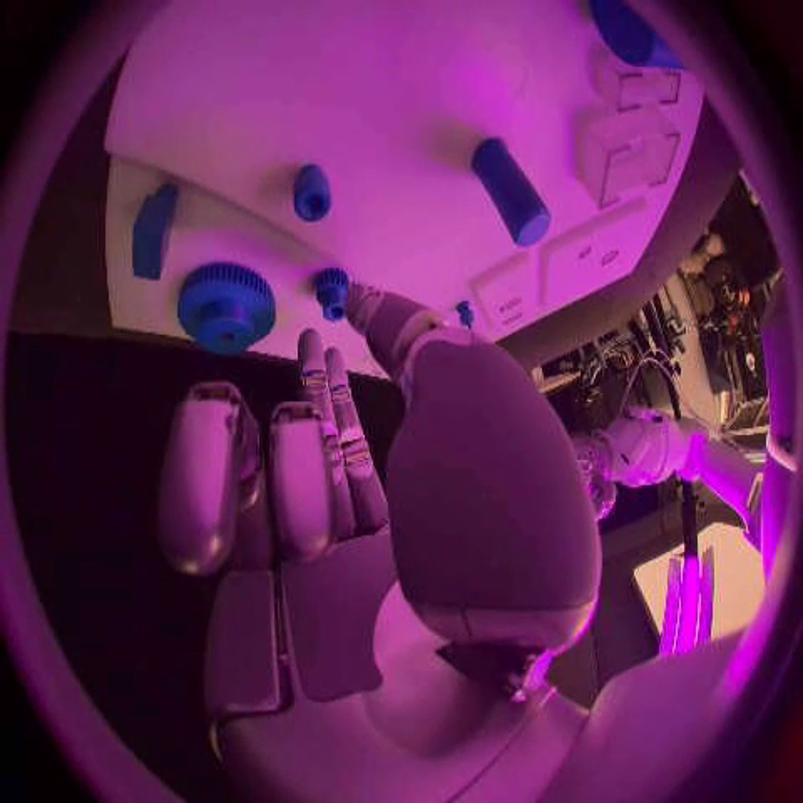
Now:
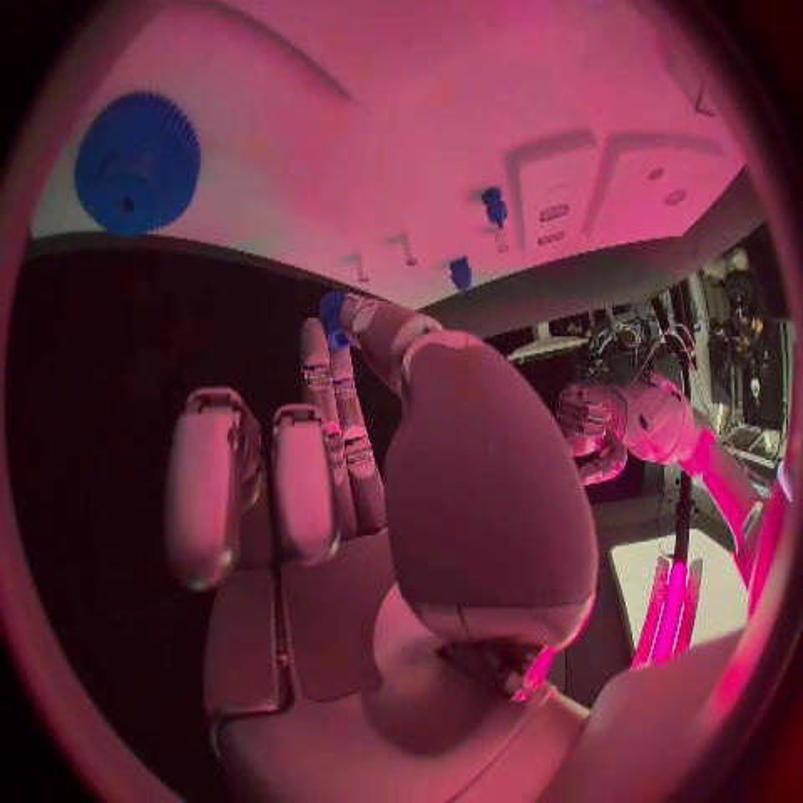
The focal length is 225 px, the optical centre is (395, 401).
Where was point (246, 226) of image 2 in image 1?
[293, 346]
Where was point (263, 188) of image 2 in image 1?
[309, 325]
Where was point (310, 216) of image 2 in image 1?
[338, 339]
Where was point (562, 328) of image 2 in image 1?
[556, 366]
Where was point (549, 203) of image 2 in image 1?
[505, 300]
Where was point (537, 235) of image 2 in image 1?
[501, 319]
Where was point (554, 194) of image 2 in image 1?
[507, 295]
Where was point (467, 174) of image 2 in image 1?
[443, 300]
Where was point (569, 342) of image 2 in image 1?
[563, 379]
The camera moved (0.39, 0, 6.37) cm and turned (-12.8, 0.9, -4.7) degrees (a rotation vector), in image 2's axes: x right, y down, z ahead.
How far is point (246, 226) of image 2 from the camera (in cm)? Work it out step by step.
In image 1: (293, 346)
Lens distortion: too large to triangulate
Depth: about 10.2 cm
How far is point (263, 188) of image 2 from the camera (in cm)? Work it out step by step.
In image 1: (309, 325)
Lens distortion: too large to triangulate
Depth: about 8.3 cm
